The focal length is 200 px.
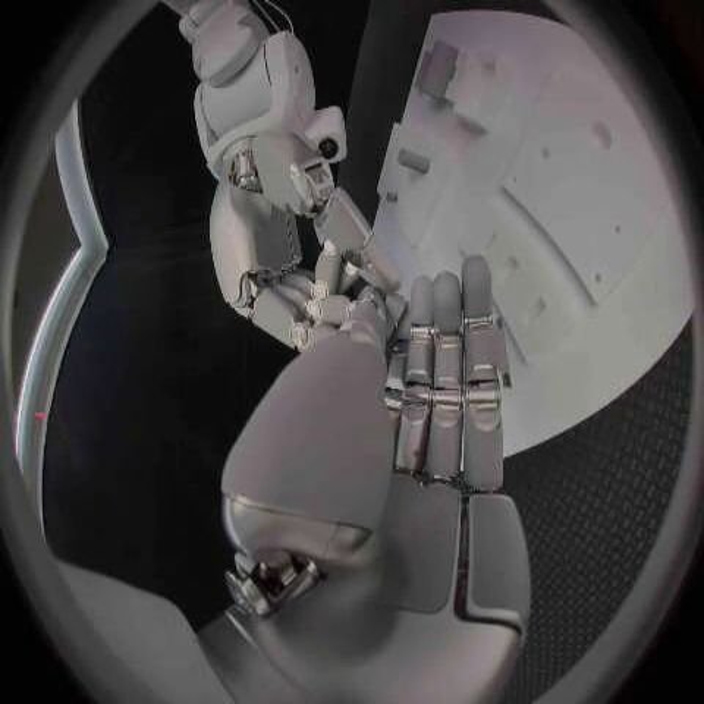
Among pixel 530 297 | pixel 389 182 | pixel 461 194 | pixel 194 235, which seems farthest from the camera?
pixel 194 235

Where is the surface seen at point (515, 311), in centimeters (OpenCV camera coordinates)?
(14.1, -2.9, 14.1)

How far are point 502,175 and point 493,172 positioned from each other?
0.011 m

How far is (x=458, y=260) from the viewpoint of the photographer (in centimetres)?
19.7

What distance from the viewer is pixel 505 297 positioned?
150 millimetres

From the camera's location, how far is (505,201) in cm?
13.0

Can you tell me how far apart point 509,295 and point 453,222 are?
0.094 m

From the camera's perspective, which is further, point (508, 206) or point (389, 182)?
point (389, 182)

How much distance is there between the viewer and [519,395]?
144 millimetres

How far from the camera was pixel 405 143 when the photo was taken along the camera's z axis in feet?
0.749

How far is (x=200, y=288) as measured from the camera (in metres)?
0.827

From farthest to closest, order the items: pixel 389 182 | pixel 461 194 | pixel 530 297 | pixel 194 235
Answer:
1. pixel 194 235
2. pixel 389 182
3. pixel 461 194
4. pixel 530 297

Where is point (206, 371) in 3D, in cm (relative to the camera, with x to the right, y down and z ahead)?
(-59.6, 6.0, 66.8)

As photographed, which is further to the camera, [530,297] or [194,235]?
[194,235]

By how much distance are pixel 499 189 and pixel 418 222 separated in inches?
4.70

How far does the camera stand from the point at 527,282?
0.127 meters

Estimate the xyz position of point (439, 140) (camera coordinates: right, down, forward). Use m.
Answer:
(0.102, -0.209, 0.179)

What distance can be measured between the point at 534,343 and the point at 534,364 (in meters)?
0.014

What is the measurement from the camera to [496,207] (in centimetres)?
14.0

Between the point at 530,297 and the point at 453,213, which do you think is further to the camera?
the point at 453,213

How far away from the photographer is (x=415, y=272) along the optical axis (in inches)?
10.48

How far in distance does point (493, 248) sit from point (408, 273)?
0.138 metres

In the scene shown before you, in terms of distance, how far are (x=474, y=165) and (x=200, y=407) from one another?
89.5 cm
